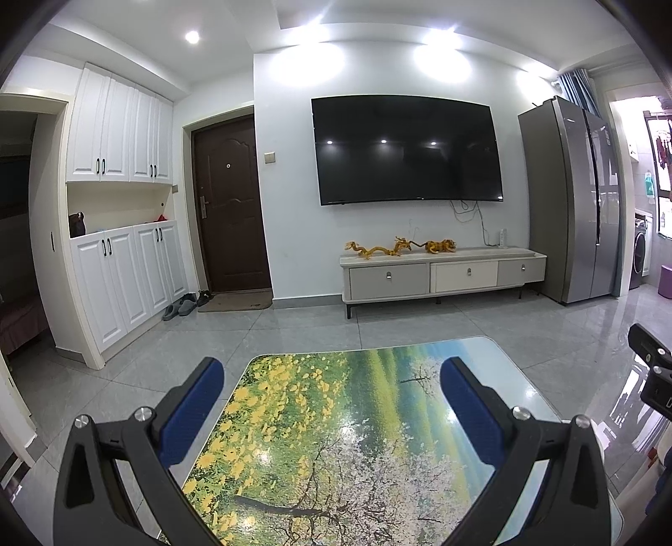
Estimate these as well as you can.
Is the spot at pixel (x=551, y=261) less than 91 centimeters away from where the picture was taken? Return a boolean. False
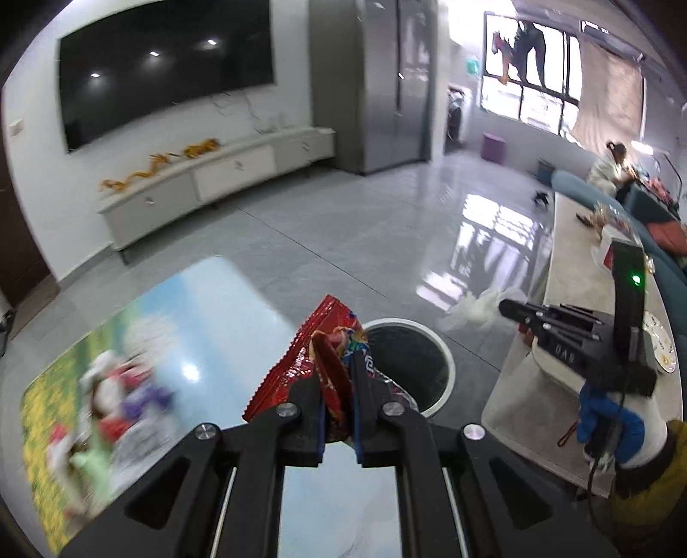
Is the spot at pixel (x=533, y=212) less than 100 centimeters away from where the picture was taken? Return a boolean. False
